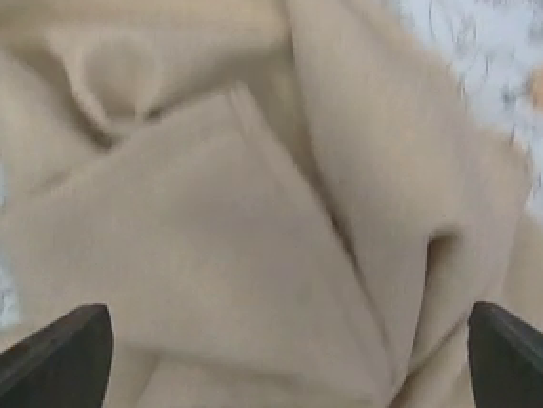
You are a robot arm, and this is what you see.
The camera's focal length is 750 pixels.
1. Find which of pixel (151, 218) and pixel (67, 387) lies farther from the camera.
Pixel (151, 218).
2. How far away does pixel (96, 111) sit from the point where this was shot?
About 255 millimeters.
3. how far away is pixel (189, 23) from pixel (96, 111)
About 46 millimeters.
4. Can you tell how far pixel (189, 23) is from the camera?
About 266 millimeters.
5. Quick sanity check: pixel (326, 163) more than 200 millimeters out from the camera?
Yep.
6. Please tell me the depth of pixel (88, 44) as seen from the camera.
About 254 millimeters.
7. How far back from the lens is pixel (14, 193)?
About 263 millimeters.
